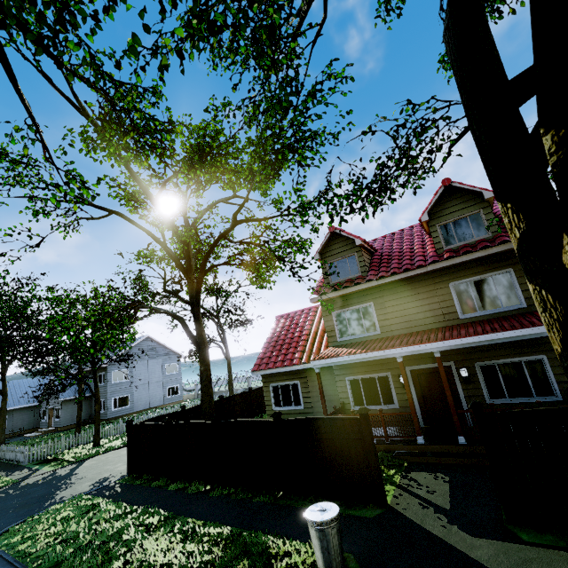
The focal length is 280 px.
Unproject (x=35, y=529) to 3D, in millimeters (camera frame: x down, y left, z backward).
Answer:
(7777, 7889, -9000)

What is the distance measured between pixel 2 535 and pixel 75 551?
13.4 ft

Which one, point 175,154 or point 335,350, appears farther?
point 335,350

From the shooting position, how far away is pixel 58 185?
7.96m

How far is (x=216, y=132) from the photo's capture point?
552 inches

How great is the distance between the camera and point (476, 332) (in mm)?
8891

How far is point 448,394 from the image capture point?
9016 mm

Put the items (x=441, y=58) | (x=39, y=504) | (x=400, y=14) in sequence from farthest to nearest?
(x=39, y=504) → (x=400, y=14) → (x=441, y=58)

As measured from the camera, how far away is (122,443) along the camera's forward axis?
19.8 m

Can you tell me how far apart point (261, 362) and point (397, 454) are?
887 cm

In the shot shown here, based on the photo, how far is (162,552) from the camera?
6.29 meters

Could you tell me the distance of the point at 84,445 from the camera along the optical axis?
2041 cm

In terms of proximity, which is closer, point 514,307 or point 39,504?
point 514,307

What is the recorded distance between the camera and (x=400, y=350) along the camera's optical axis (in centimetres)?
977

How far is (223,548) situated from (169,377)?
121ft

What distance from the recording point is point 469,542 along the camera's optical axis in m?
5.31

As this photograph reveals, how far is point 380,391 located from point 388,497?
4980 mm

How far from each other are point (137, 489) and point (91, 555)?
4456 millimetres

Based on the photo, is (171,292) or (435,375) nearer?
(435,375)

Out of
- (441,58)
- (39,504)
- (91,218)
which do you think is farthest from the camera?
(91,218)

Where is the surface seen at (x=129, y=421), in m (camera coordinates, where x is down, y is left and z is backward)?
(6.34, 7.16, -13.12)

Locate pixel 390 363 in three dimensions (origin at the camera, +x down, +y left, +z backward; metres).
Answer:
(3.30, -4.45, -11.80)

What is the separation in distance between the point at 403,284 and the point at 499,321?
3508mm
